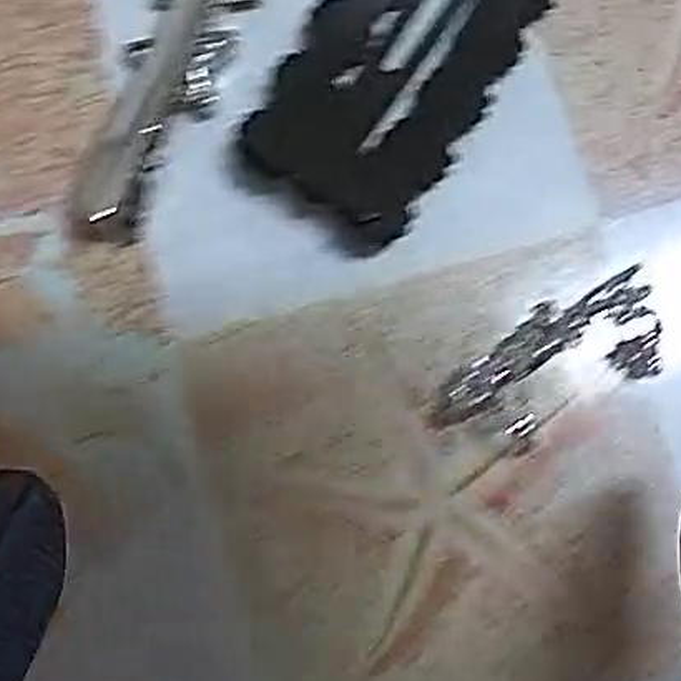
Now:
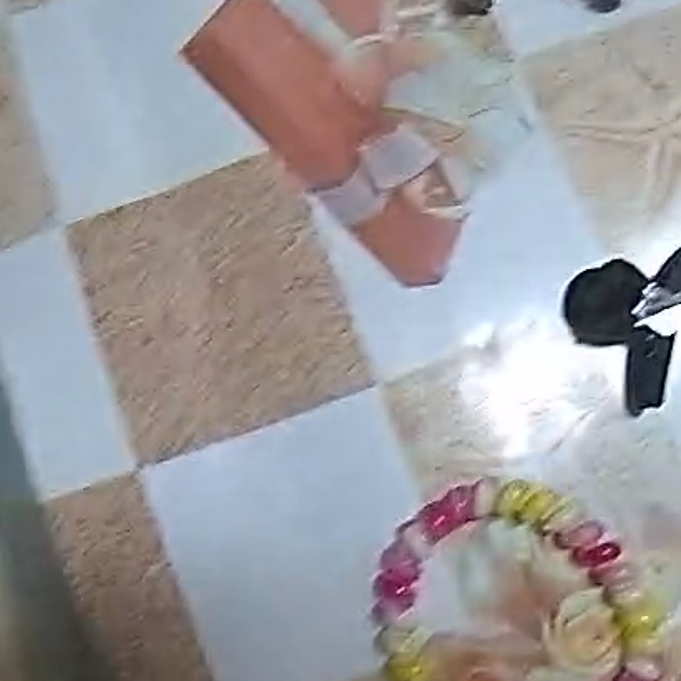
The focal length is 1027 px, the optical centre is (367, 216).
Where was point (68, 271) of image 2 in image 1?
out of view
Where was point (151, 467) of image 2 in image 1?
out of view
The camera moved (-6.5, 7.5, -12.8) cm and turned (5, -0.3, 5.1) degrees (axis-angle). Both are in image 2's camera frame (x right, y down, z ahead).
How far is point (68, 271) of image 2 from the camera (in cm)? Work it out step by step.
In image 1: out of view, so can't triangulate
Estimated depth ≈ 26.0 cm
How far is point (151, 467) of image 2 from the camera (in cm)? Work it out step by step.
In image 1: out of view, so can't triangulate
Estimated depth ≈ 24.6 cm
